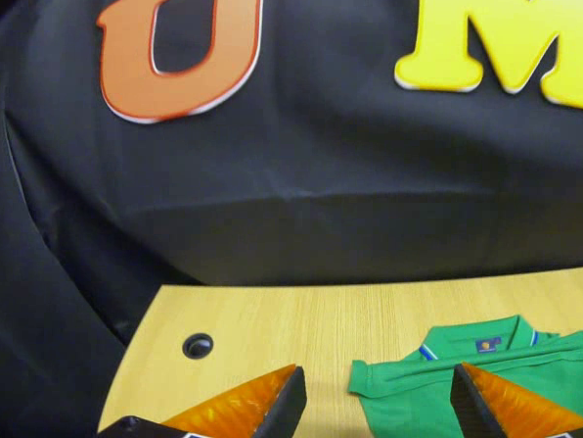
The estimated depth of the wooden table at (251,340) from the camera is 442 mm.
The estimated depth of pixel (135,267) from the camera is 557 mm.
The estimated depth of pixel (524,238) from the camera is 401 mm.
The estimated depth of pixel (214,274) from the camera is 570 mm.
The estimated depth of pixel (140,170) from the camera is 474 mm.
